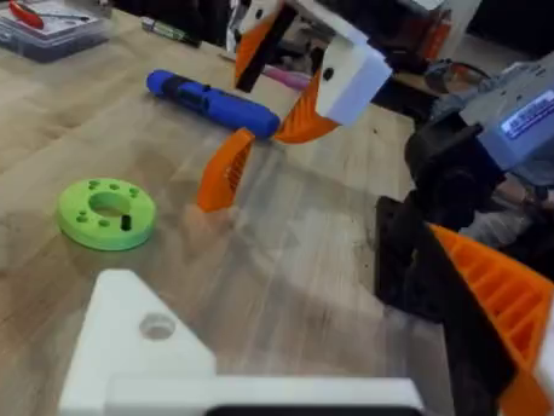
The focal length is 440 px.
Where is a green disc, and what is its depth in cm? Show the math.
Location: (104, 206)
Opposite edges: (57, 214), (155, 214)
Apparent size = 155 - 57 = 98 px
Actual size: about 8.6 cm
Distance = focal length * actual size / apparent size = 440 * 8.6 / 98 = 38.6 cm
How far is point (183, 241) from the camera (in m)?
0.43
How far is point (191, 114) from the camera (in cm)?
65.5
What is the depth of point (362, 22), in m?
0.33
